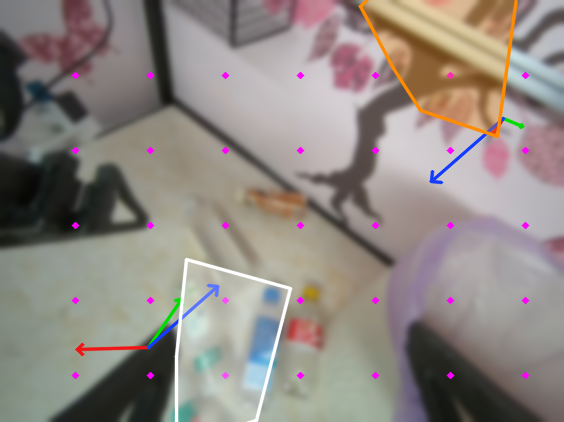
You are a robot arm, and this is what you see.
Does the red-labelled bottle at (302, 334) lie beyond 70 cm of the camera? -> No
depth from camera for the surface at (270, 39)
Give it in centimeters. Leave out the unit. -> 46.8
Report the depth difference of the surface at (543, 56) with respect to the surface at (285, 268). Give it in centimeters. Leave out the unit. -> -23.4
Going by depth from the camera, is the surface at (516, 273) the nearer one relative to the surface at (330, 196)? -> Yes
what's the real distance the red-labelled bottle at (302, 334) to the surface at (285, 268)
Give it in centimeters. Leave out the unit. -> 14.1
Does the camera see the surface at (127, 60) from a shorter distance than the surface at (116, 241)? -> No
